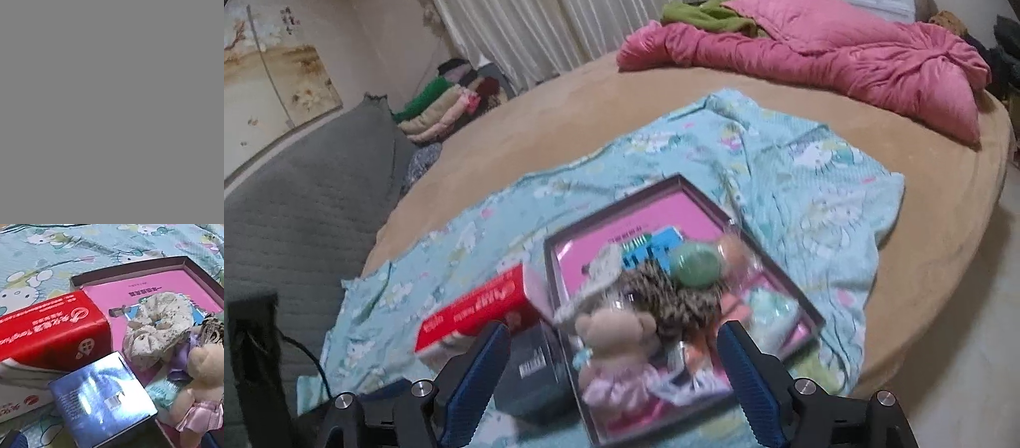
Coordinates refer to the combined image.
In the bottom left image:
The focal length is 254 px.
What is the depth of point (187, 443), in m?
0.23
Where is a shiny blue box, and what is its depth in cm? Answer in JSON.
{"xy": [102, 402], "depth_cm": 21.7}
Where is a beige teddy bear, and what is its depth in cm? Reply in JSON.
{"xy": [205, 382], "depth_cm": 21.8}
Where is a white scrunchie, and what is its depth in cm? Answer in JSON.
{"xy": [158, 328], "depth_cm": 26.1}
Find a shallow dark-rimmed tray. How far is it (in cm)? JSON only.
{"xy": [185, 262], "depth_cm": 42.9}
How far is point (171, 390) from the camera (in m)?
0.26
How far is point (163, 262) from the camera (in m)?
0.41
